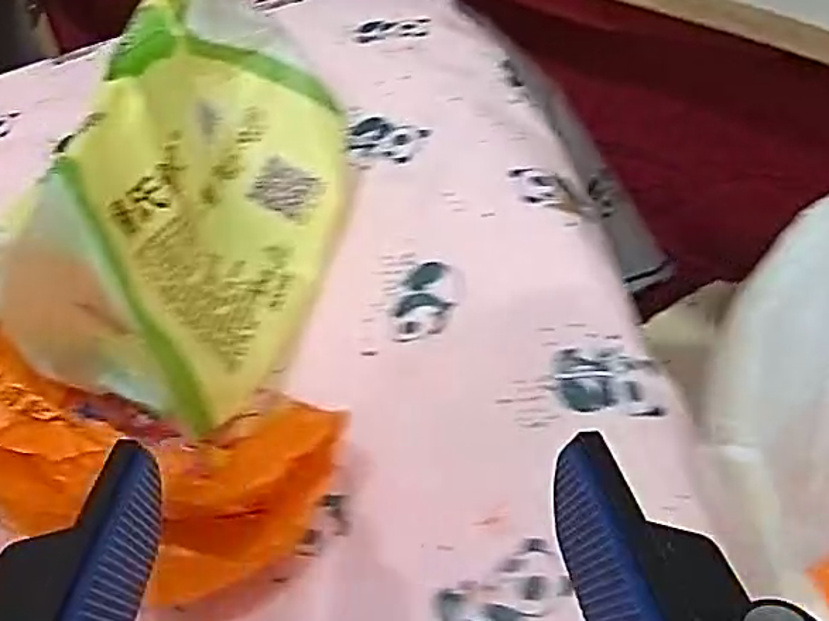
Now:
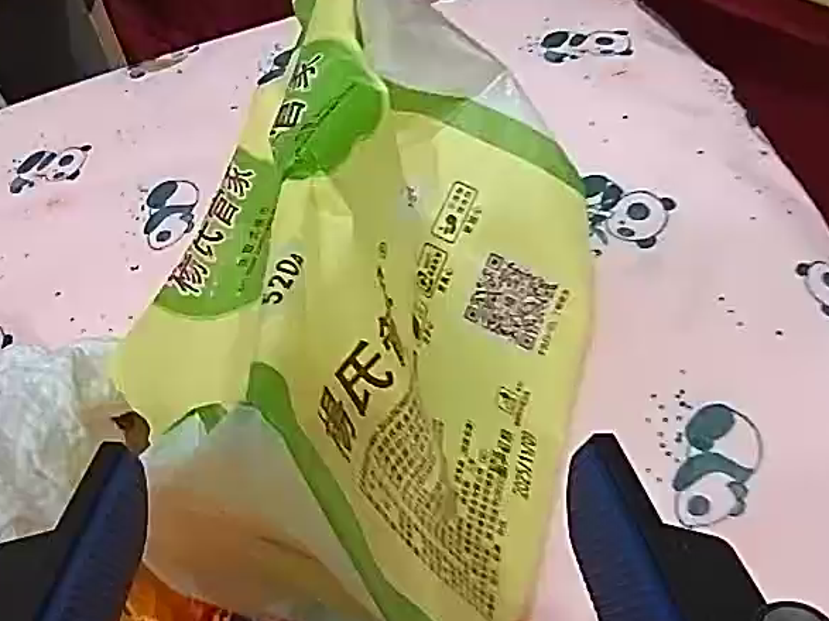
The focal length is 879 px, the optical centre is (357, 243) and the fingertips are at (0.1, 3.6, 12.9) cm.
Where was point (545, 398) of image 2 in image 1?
[302, 253]
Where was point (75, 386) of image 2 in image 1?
out of view
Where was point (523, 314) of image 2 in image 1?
[291, 197]
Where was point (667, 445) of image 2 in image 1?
[390, 288]
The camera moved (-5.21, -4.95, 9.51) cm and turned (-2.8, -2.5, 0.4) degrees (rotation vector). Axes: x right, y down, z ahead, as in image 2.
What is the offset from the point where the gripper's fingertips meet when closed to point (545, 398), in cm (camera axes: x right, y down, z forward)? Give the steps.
In image 1: (302, 253)
Lens distortion: small
With the camera's turn undone = (302, 253) rotated by (2.8, 2.5, -0.4) degrees = (340, 210)
Parallax in x = 340 - 545 = -205 px
Pixels from centre = 340 - 357 = -17 px
Depth = (focal length · move right - pixels from centre · move ahead) / parallax = (879 · (-5.21) - (-17) · 9.51) / (-205) = (-4579.59 - (-161.67)) / (-205) = -4417.92 / (-205) = 21.6 cm
Right of the camera ≈ 4.8 cm
Down from the camera ≈ 3.9 cm
Offset = (right, down, depth) - fingertips = (4.8, 3.9, 21.6) - (0.1, 3.6, 12.9) = (4.7, 0.3, 8.7) cm
Is that point where the fingertips would close? no
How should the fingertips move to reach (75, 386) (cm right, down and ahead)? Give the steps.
In image 1: out of view, so can't triangulate
Depth by eye ≈ 18.6 cm
Right of the camera ≈ -6.2 cm
Down from the camera ≈ 3.2 cm
Offset = (right, down, depth) - fingertips = (-6.2, 3.2, 18.6) - (0.1, 3.6, 12.9) = (-6.3, -0.4, 5.7) cm
Is that point where the fingertips would close? no
